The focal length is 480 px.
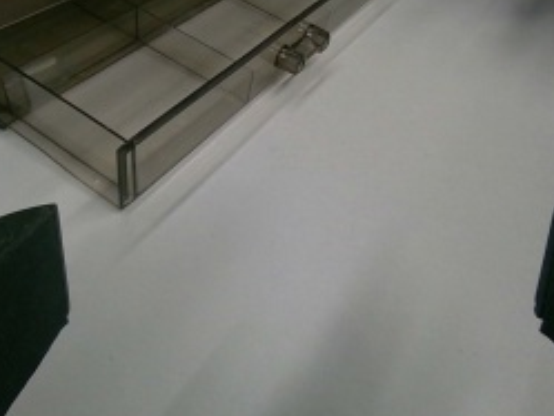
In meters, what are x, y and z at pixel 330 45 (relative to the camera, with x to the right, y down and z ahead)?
(0.029, -0.088, 0.261)

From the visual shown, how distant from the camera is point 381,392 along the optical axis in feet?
0.484

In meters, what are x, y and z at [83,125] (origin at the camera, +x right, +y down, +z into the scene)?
(-0.065, -0.028, 0.158)

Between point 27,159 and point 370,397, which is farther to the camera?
point 27,159

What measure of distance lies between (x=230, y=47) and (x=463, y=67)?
0.426 feet

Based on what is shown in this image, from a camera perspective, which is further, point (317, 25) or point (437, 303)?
point (317, 25)

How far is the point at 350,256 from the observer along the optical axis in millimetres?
176

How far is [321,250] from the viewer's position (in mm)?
176

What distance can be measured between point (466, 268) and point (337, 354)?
0.064 m

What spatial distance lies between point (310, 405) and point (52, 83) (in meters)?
0.162

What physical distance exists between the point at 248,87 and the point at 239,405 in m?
0.127

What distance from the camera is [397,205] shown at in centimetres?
19.6

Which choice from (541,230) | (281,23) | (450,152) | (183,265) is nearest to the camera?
(183,265)

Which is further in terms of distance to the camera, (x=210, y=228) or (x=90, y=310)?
(x=210, y=228)

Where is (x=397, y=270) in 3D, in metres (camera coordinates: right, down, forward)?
(0.043, 0.022, 0.176)

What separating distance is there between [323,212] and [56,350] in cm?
10.3

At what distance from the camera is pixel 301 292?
0.164 metres

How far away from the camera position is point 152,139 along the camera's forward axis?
0.161 m

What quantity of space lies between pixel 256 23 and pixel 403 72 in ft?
0.274

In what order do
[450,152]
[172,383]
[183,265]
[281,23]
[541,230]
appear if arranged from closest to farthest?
[172,383], [183,265], [541,230], [450,152], [281,23]

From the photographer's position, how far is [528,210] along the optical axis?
0.677 feet

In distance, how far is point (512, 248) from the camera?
0.192m

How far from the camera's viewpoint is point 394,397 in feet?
0.483
